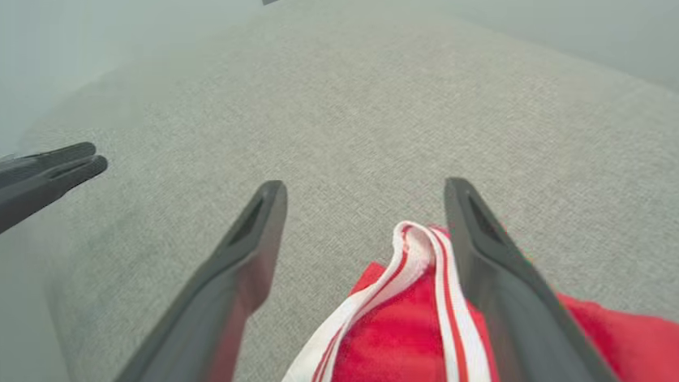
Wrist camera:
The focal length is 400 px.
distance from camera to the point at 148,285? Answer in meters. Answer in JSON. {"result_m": 0.276}
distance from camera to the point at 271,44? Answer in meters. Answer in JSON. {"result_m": 0.457}
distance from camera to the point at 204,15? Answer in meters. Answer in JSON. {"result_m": 0.919}
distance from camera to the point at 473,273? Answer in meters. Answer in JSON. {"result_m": 0.084}
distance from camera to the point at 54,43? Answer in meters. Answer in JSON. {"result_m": 0.734}
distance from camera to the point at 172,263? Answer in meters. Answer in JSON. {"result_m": 0.281}
